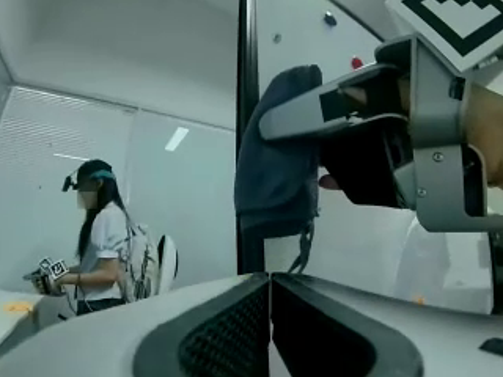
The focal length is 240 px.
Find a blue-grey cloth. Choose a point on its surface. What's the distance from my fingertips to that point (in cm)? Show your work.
Where the fingertips would meet: pixel (284, 270), depth: about 11.0 cm
Blue-grey cloth: pixel (275, 195), depth: about 16.3 cm
Ahead = object depth - fingertip depth = 16.3 - 11.0 = 5.3 cm
Right of the fingertips: about -0.3 cm
Down from the fingertips: about -3.0 cm
Distance = sqrt(ahead^2 + right^2 + down^2) = sqrt(5.3^2 + (-0.3)^2 + (-3.0)^2) = 6.1 cm
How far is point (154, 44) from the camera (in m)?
2.136
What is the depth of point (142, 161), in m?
1.950
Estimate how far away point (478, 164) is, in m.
0.114
